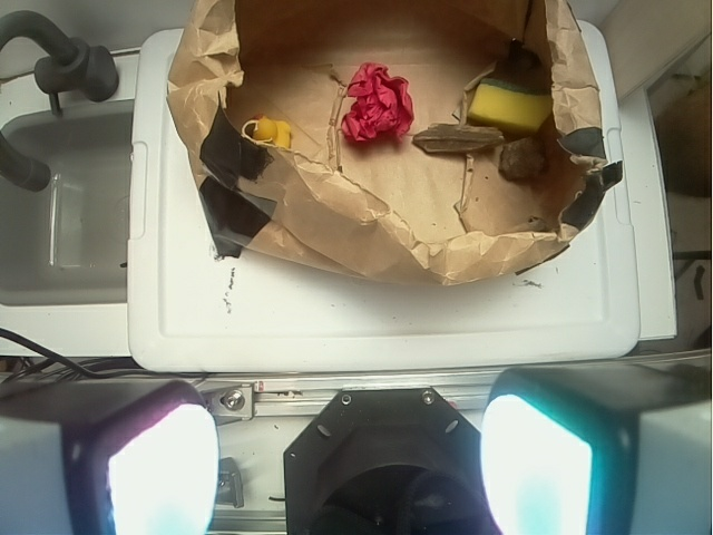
From the camera, how far is the red wad located at x=375, y=103, in cm? Number only.
Answer: 26.8
From this vantage point, how far off is the sponge located at x=509, y=108, in cm? Number only.
Answer: 26.6
Estimate the distance between the camera and the surface at x=382, y=136. [cm] Number only.
Answer: 30.1
Where along the depth axis is the surface at x=643, y=344, counting from the camera, in cm? Number only.
Answer: 28.2
distance camera the surface at x=368, y=326
[cm] Number only.
Answer: 28.6
